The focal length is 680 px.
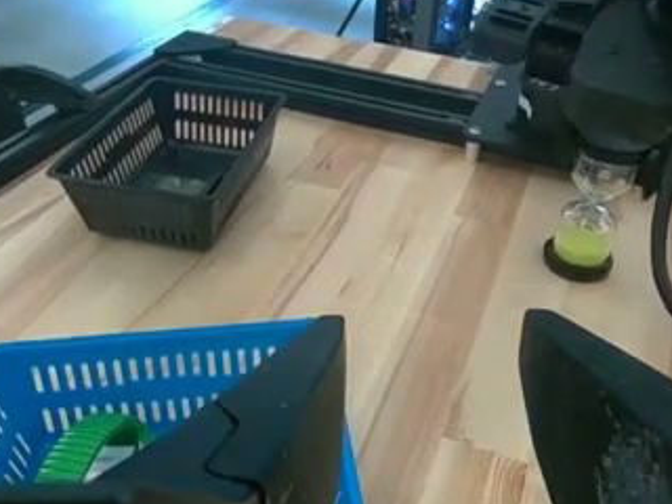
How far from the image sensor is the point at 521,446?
13.31 inches

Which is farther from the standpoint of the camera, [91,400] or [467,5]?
[467,5]

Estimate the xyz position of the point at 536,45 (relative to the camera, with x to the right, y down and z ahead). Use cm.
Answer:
(10.9, -11.2, 35.7)

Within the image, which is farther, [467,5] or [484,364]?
[467,5]

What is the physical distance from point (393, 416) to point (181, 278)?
0.545ft

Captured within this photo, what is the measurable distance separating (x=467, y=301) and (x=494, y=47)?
0.508 ft

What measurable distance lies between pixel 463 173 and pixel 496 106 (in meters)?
0.083

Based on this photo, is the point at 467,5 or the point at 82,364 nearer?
the point at 82,364

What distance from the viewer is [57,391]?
32.0 centimetres

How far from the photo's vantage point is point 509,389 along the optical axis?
14.41 inches

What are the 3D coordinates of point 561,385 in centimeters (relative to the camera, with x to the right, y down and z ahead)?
(2.9, 1.7, 8.7)

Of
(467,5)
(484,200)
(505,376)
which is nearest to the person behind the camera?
(505,376)

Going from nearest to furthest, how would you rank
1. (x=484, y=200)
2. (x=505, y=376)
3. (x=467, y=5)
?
(x=505, y=376) → (x=484, y=200) → (x=467, y=5)

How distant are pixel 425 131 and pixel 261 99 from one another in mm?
146

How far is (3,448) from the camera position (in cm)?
30.0

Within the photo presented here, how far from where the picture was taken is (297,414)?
0.071 meters

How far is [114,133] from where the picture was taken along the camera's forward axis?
49.6 cm

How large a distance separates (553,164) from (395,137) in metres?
0.135

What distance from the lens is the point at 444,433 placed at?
344mm

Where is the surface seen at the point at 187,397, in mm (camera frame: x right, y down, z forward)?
(-70, 69, 331)

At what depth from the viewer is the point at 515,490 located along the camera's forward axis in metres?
0.319

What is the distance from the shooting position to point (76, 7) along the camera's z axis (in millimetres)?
3202

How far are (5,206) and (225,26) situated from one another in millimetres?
386
